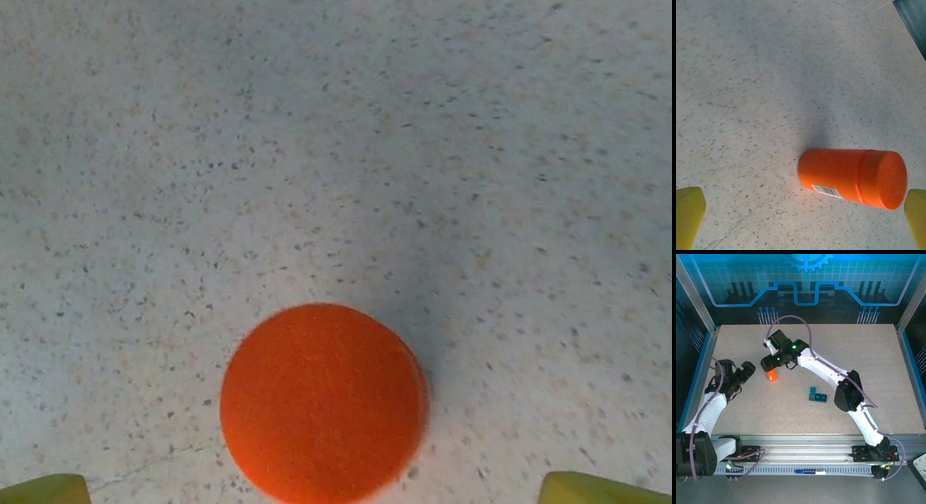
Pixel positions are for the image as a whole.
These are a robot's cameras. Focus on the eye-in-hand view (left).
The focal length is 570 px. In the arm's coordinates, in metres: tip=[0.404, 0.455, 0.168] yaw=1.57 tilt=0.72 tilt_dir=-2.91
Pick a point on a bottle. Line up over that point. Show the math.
Bottle: at (326, 404)
Going straight down, the gripper lands at: (349, 478)
Offset right in the picture ≈ -0.004 m
Offset up in the picture ≈ 0.018 m
Picture right, in the arm's axes = (cos(yaw), sin(yaw)) = (cos(1.57), sin(1.57)) = (0.001, 1.000)
Picture up, in the arm's axes = (-sin(yaw), cos(yaw)) = (-1.000, 0.001)
Move = offset right × picture right + offset up × picture up = -0.004 × (0.001, 1.000) + 0.018 × (-1.000, 0.001) = (-0.018, -0.004) m
Goal = tip + move = (0.404, 0.455) + (-0.018, -0.004) = (0.386, 0.451) m
Distance to move = √((-0.018)² + (-0.004)²) = 0.018 m
Lined up to begin with (within 0.02 m)? 0.018 < 0.02, so yes
